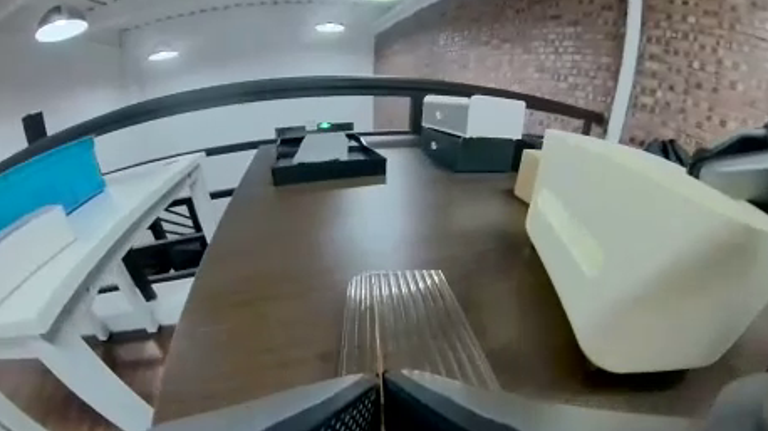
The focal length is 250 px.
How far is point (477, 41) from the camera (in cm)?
236.8
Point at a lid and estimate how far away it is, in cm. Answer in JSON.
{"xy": [396, 312], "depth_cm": 19.3}
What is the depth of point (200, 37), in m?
3.122
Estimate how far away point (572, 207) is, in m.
0.170
